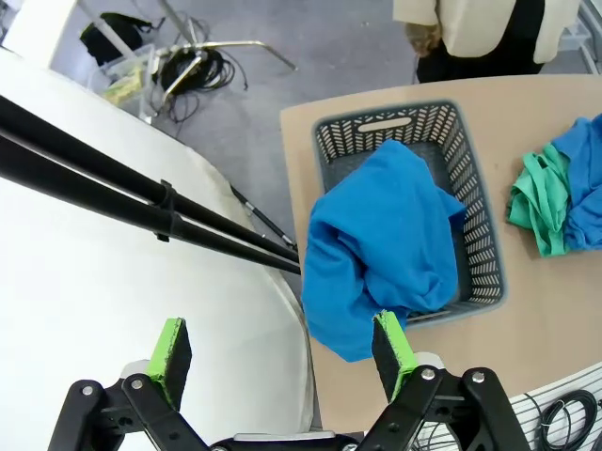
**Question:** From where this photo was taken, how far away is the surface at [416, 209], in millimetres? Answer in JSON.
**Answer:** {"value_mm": 404}

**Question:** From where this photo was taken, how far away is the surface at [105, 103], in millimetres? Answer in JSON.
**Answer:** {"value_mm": 1092}

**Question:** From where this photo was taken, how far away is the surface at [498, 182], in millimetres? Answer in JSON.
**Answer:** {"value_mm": 518}

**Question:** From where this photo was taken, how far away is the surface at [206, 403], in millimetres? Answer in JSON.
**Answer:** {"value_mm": 582}

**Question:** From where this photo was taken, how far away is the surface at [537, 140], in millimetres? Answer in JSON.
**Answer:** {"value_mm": 511}

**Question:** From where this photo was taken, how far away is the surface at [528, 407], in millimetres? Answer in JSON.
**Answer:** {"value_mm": 559}

